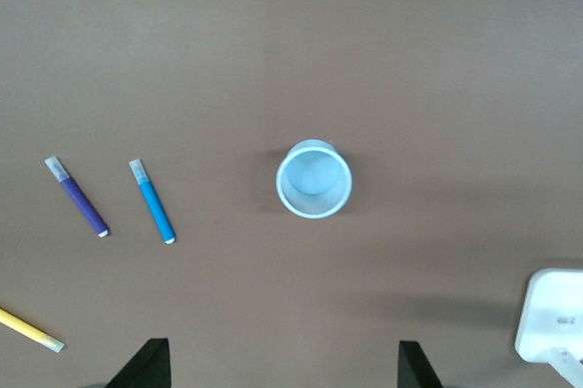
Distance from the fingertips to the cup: 16.3 inches.
